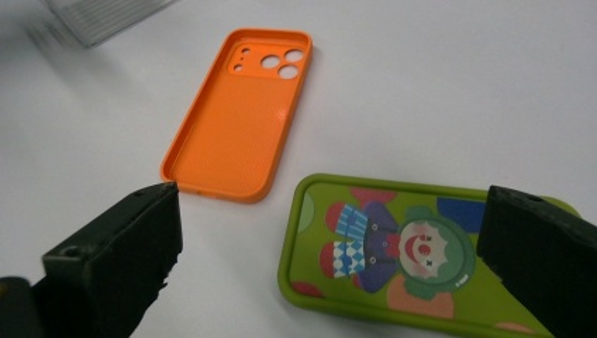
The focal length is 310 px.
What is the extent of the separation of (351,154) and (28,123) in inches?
10.58

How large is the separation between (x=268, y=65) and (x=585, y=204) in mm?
230

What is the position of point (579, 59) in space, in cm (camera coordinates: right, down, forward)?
(20.5, -7.9, 22.2)

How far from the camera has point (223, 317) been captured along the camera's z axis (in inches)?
6.32

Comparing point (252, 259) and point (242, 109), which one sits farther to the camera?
point (242, 109)

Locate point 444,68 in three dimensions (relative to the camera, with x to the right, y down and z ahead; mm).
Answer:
(112, -77, 233)

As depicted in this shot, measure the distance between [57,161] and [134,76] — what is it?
9.4 centimetres

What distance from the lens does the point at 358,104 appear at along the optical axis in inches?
8.81

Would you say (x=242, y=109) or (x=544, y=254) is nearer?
(x=544, y=254)

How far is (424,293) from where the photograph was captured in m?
0.15

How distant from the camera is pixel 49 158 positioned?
9.16 inches

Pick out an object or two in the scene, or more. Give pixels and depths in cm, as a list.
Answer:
- green case [393, 254]: 15.7 cm

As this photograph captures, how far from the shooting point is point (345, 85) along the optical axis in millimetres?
236

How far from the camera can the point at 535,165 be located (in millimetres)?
184

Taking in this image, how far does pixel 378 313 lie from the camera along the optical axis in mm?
144

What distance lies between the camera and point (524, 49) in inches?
9.18

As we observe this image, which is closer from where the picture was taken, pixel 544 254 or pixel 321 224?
pixel 544 254

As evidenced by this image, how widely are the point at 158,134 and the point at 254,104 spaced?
76mm
